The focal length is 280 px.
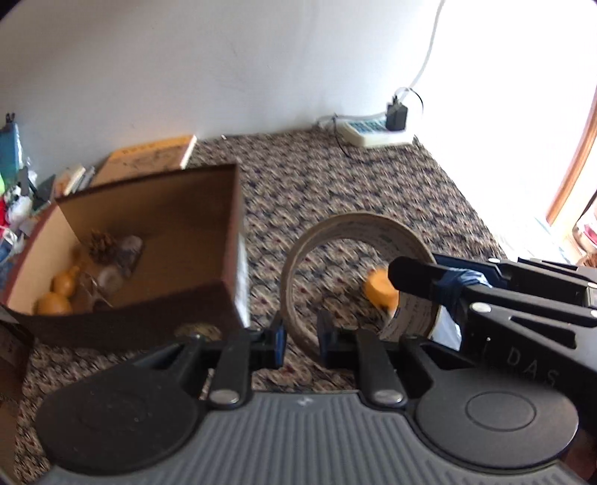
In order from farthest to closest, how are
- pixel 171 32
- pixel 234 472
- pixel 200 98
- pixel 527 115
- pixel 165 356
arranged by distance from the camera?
pixel 527 115
pixel 200 98
pixel 171 32
pixel 165 356
pixel 234 472

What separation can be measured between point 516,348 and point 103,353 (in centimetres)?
38.6

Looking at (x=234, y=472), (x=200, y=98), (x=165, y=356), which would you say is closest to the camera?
(x=234, y=472)

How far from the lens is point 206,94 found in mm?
564

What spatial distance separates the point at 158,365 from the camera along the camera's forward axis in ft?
0.239

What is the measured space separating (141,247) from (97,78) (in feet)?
1.688

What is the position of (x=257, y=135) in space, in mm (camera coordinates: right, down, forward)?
(-127, -281, 648)

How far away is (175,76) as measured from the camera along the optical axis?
1.679ft

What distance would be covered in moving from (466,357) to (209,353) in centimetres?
8.7

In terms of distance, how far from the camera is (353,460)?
41 millimetres

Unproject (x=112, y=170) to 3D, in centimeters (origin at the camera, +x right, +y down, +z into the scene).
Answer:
(-47.8, -19.1, 53.7)

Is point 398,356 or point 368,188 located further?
point 368,188

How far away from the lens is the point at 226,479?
3.5 centimetres

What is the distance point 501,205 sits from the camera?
67.8cm

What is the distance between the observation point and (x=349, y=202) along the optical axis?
0.461m

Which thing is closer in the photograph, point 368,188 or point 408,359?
point 408,359

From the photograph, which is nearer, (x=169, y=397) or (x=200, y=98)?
(x=169, y=397)

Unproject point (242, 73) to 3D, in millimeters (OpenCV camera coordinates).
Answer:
(-153, -409, 543)

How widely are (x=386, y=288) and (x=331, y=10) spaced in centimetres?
59.8

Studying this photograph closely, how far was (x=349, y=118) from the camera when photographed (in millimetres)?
636

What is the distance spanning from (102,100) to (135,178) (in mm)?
439

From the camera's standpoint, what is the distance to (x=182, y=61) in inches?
19.26

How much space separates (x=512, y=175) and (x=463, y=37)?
0.587 m
